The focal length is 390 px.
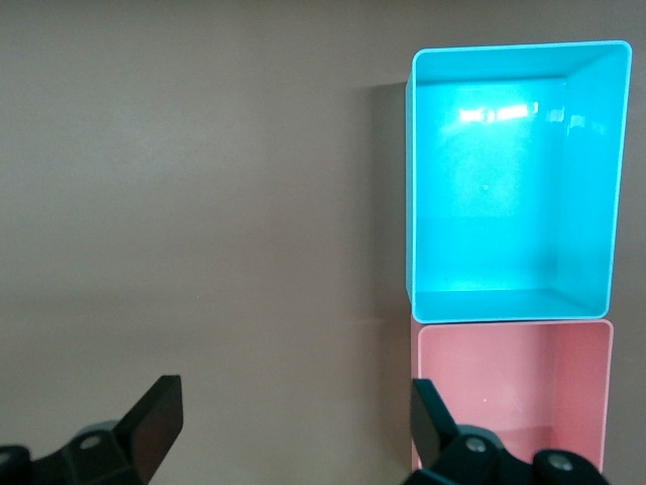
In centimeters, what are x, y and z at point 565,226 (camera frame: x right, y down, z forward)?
(33.8, -2.4, 54.6)

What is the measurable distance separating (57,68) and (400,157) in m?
0.496

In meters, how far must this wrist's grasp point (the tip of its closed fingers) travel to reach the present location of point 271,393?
0.483

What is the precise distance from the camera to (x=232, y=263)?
578 millimetres

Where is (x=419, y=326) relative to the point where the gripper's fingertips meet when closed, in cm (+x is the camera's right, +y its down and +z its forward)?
(13.2, 4.7, 34.0)

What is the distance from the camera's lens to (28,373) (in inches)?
24.20

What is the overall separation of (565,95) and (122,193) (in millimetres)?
638

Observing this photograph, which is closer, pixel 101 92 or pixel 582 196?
pixel 582 196

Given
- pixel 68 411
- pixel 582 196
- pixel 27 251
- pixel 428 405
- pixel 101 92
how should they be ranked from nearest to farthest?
1. pixel 428 405
2. pixel 582 196
3. pixel 101 92
4. pixel 27 251
5. pixel 68 411

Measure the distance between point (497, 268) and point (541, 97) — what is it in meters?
0.244

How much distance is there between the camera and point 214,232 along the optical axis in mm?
572

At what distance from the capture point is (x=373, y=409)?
1.996ft

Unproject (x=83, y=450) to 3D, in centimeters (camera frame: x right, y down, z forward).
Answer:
(-6.4, 5.4, 10.2)

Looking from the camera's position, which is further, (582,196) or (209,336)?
(209,336)

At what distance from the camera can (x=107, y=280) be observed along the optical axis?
587 millimetres

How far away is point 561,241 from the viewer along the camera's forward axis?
1.819ft

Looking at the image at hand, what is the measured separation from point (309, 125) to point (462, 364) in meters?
0.421

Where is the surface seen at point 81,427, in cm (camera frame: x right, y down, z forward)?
(-39.6, 29.8, 62.7)

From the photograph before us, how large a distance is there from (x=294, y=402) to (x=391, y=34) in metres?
0.554

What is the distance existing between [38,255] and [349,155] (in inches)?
19.25

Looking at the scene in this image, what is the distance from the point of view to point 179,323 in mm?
595

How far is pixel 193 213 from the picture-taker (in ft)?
1.864

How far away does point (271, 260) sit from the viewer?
1.888ft

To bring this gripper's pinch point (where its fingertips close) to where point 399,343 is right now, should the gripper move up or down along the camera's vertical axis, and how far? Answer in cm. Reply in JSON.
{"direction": "down", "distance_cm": 9.0}

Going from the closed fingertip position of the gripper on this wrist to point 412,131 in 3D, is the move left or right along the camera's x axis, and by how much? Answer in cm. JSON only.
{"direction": "right", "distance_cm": 11.3}

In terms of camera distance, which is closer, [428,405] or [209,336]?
[428,405]

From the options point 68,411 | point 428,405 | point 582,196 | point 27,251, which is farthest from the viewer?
point 68,411
